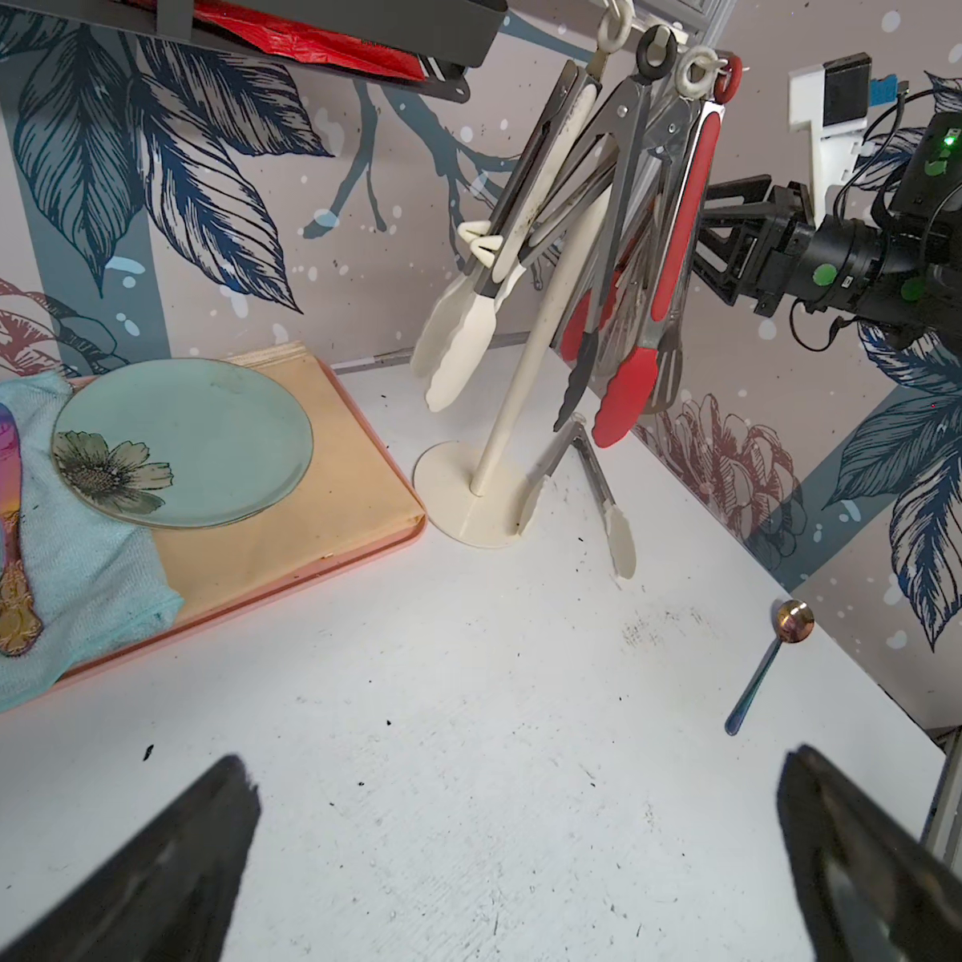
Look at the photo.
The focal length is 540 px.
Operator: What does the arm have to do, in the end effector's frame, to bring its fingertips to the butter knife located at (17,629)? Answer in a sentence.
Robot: The hand-frame displacement from the fingertips to the butter knife located at (17,629) is 31.6 cm to the left, 15.5 cm down and 20.5 cm forward.
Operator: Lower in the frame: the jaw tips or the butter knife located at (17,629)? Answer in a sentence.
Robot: In the frame, the jaw tips appear lower than the butter knife located at (17,629).
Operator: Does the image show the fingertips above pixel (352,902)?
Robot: Yes.
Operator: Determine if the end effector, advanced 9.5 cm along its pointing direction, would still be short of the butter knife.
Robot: Yes.
